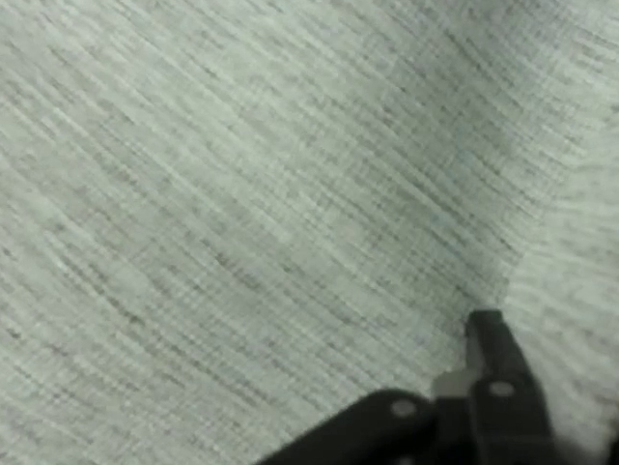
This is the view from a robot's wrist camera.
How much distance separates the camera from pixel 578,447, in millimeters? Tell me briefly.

Pixel 578,447 is at a depth of 108 mm.

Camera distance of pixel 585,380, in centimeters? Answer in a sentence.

Relative to the camera, pixel 585,380 sits at a depth of 11.8 cm.

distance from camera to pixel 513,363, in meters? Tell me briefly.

Looking through the camera, pixel 513,363 is about 0.131 m away.

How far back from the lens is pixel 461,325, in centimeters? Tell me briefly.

Pixel 461,325 sits 17.4 cm from the camera.

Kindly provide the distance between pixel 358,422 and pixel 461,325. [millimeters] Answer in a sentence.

Taking depth into account, pixel 358,422 and pixel 461,325 are 67 mm apart.

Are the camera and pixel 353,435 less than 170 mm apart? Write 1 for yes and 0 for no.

1

